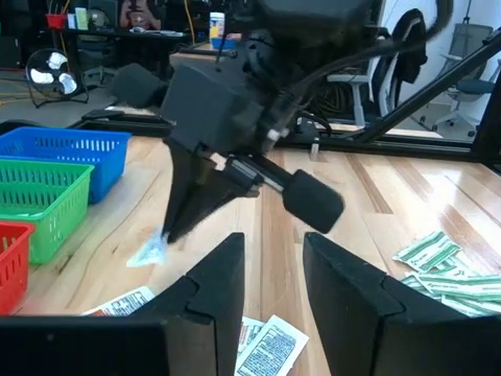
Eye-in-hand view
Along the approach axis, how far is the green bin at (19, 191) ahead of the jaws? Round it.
Approximately 10 inches.
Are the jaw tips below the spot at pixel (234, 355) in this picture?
No.
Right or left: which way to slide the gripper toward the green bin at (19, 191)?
Left.
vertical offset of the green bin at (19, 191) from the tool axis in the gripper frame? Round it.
Down by 3 inches.
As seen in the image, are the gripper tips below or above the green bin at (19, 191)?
Below.
